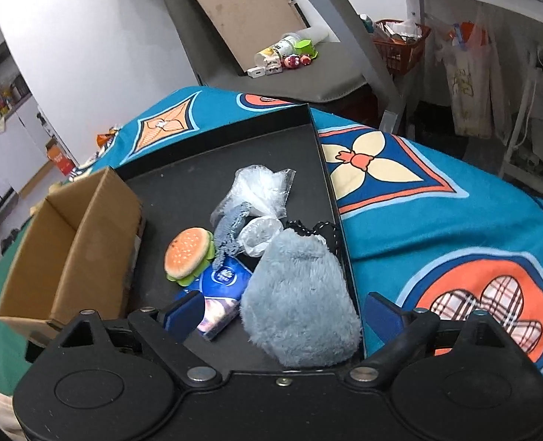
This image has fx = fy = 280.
estimated 3D distance, the shallow black tray located at (187,175) to the surface at (214,109) (inches): 7
fuzzy grey pouch (x, y): (300,298)
squashy burger in frame: yes
estimated depth of the glossy blue packet located at (220,291) (inches): 9
